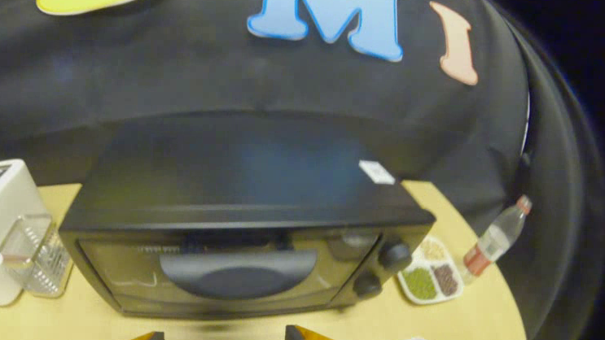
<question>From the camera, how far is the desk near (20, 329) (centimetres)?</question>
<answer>12.2 centimetres</answer>
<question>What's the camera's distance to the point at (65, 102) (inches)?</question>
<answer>13.6 inches</answer>
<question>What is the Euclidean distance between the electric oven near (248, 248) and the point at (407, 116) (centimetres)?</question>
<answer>64.2 centimetres</answer>
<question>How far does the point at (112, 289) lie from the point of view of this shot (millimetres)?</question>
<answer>181 millimetres</answer>
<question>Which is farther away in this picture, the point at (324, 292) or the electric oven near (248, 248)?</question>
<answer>the point at (324, 292)</answer>
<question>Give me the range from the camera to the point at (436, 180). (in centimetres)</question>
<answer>83.7 centimetres</answer>
